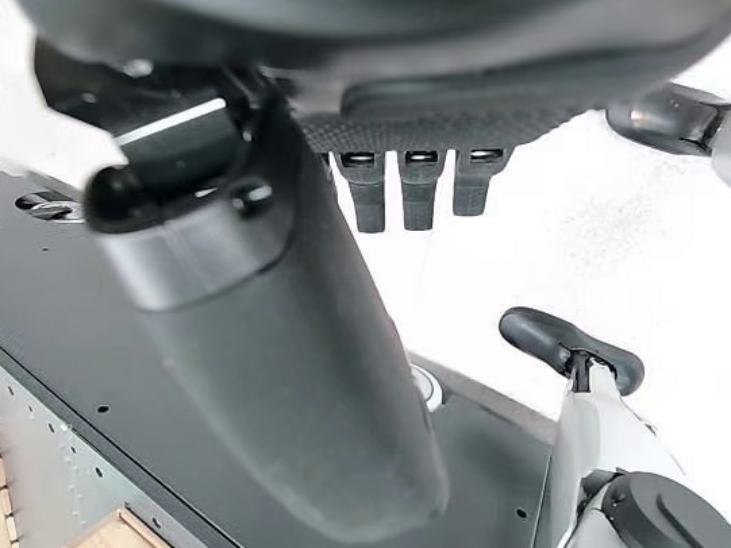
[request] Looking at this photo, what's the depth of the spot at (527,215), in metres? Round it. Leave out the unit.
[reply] 0.58
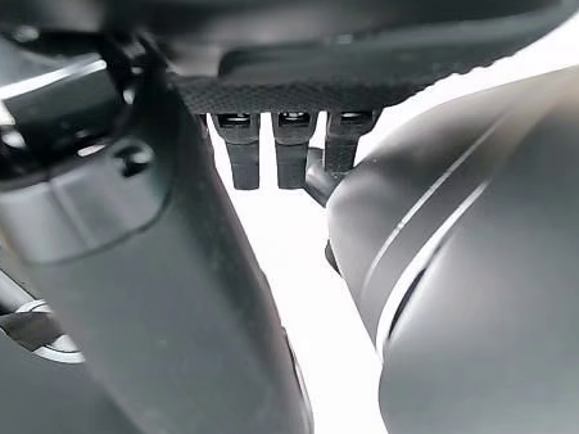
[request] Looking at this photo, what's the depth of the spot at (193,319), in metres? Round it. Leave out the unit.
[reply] 0.07
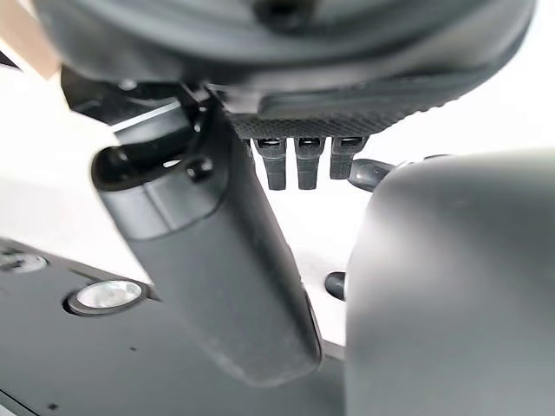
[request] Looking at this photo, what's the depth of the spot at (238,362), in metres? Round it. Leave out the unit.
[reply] 0.08
